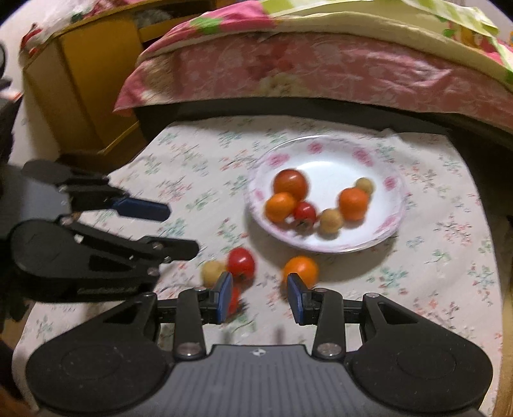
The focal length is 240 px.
the red tomato near (241, 262) width estimate	27 mm.
farther object (the plate near (332, 164) | the floral cloth near (437, 267))	The plate.
the red tomato near (241, 262) camera depth	216 mm.
